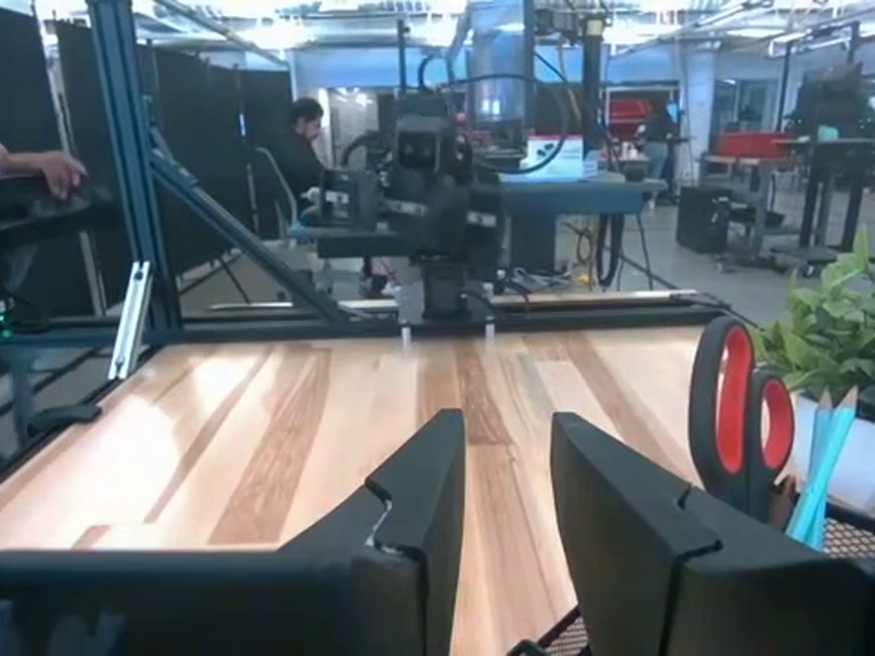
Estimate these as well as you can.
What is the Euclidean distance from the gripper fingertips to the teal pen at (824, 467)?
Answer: 0.194 m
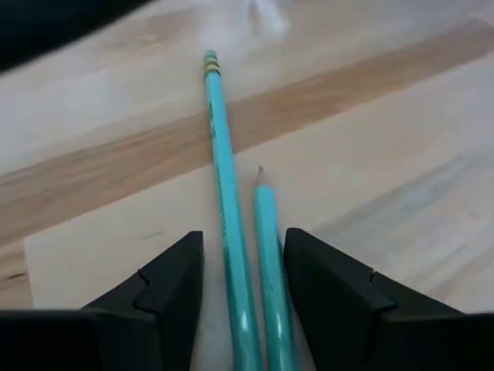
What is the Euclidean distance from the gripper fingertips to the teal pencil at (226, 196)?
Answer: 0.018 m
